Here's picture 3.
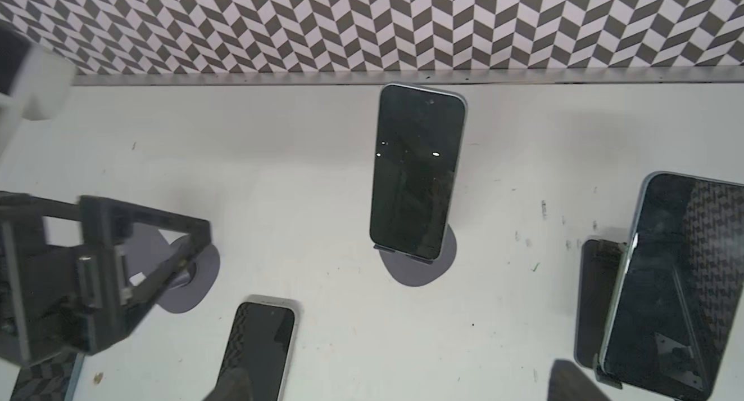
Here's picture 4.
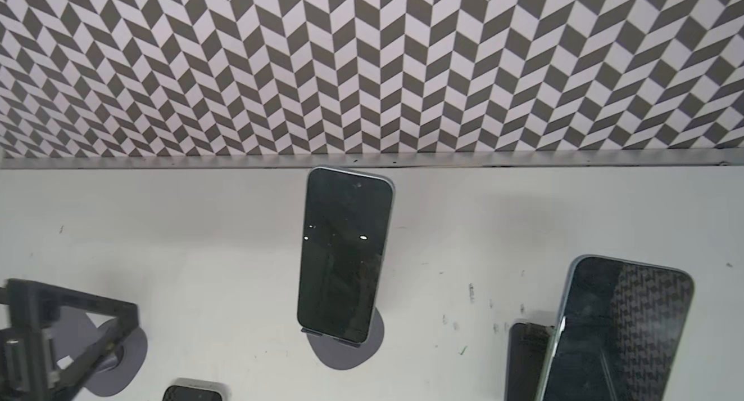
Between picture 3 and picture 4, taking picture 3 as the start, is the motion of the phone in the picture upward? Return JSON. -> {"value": "no"}
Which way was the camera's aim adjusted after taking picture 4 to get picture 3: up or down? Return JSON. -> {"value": "down"}
